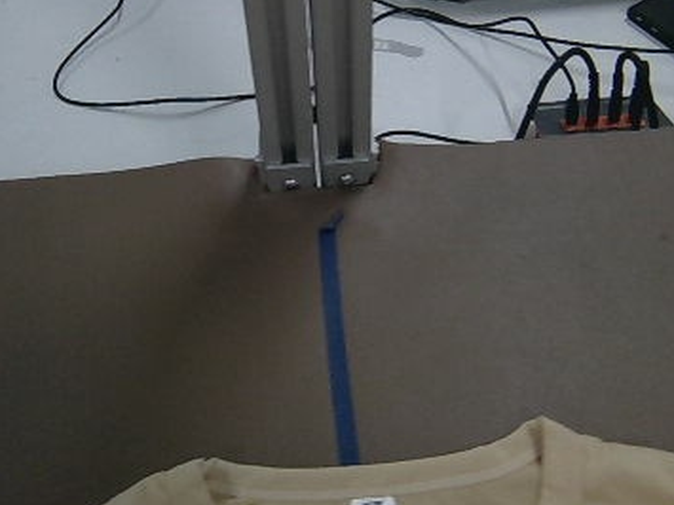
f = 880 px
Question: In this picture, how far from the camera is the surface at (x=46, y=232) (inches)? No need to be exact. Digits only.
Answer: 20

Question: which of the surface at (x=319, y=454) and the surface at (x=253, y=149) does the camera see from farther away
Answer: surface at (x=253, y=149)

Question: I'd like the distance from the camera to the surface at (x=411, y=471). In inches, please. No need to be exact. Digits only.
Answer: 17

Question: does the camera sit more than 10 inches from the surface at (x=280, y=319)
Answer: yes

